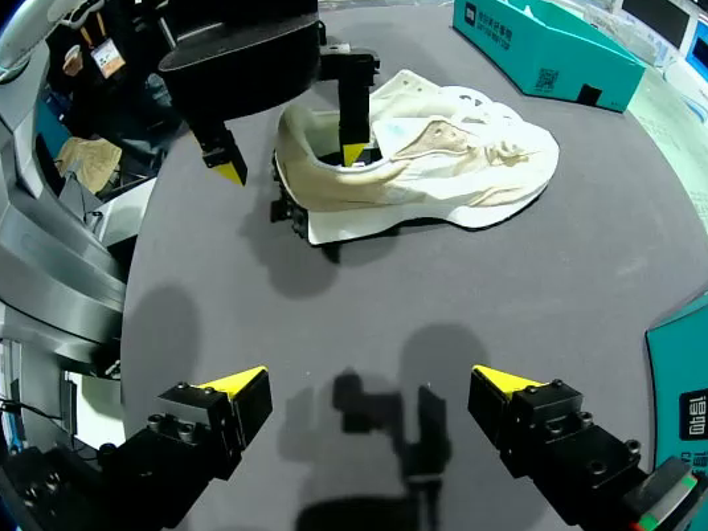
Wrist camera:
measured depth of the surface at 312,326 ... 23.7 cm.
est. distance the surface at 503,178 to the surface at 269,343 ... 25.8 cm.
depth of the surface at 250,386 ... 8.6 cm.
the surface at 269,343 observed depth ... 23.5 cm.
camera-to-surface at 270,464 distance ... 18.9 cm.
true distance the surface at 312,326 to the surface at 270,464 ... 13.2 cm.
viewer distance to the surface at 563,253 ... 22.9 cm.
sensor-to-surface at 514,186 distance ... 22.4 cm.
